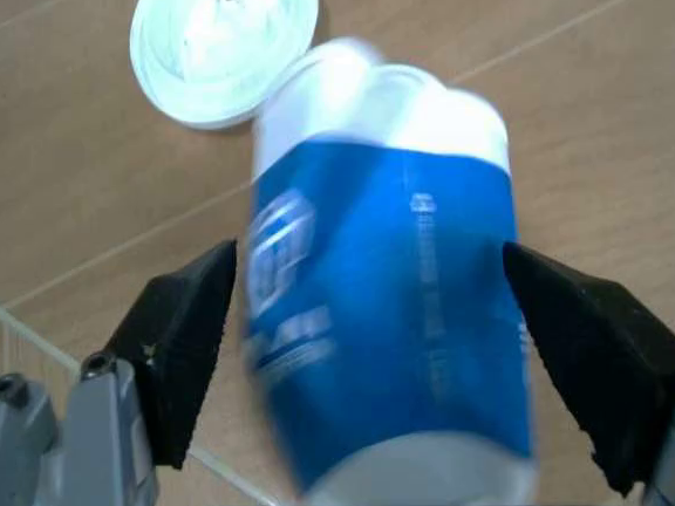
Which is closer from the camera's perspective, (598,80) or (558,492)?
(558,492)

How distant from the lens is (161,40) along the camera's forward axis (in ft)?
0.670

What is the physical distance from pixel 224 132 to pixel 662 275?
8.22 inches

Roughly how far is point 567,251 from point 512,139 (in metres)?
0.047

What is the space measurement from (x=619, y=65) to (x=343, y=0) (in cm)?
14.6

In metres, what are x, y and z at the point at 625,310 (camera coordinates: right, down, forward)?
(0.068, 0.010, 0.091)

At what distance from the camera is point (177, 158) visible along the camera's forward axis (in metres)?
0.201

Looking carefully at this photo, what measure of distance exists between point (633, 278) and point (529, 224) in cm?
4.4

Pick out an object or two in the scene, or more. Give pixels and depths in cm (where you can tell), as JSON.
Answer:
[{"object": "blue-white carton", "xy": [386, 323]}, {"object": "floor", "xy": [614, 124], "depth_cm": 18.3}]

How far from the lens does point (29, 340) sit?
17.9cm

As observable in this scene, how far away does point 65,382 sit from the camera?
0.578 ft

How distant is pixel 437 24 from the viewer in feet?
0.688

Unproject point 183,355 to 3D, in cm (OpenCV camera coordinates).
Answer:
(-3.7, 1.8, 9.0)

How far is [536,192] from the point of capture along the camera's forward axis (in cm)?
17.7

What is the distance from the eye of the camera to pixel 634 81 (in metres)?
0.188

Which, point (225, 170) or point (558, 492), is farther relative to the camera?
point (225, 170)

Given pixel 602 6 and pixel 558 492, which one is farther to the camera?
pixel 602 6

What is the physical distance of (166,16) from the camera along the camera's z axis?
0.208 m
